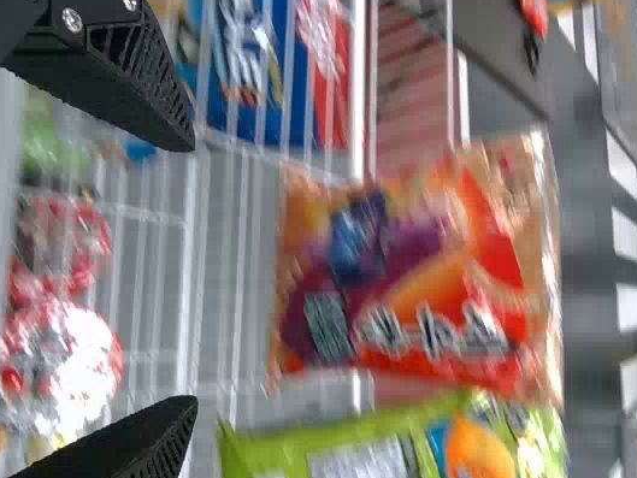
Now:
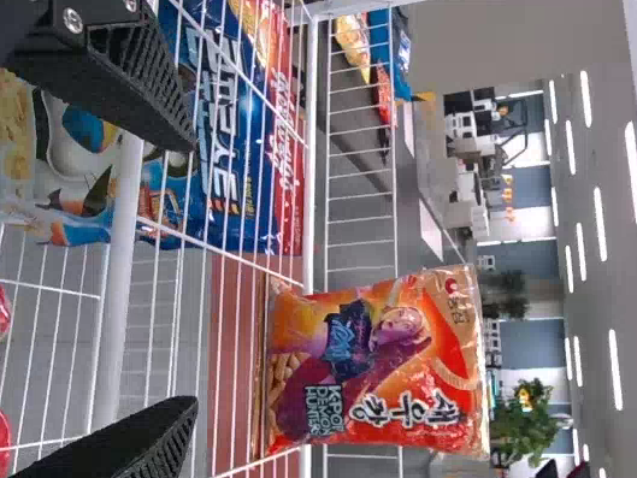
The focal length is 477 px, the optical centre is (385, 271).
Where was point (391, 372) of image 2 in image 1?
[407, 279]
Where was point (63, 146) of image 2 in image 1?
hidden
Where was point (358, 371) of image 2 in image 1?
[364, 277]
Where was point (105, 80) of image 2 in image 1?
on the gripper
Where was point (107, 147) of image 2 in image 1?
hidden
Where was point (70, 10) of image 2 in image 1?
on the gripper
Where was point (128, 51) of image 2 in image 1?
on the gripper
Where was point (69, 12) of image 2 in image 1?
on the gripper
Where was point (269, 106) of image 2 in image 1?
out of view
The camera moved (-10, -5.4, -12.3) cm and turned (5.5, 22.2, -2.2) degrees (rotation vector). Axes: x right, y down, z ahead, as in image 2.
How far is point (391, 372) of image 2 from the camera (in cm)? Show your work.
In image 1: (407, 279)
Lens distortion: small
Corrected for the turn = (407, 279) rotated by (-5.5, -22.2, 2.2) degrees = (214, 325)
Parallax in x = 214 - 391 = -177 px
Pixels from centre = 214 - 385 = -171 px
Depth = (focal length * move right - pixels from centre * move ahead) / parallax = (477 * (-10) - (-171) * (-12.3)) / (-177) = (-4770 - 2103.3) / (-177) = -6873.3 / (-177) = 38.8 cm
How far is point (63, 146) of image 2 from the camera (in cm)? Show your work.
In image 1: hidden, so can't triangulate
Depth: about 43.5 cm
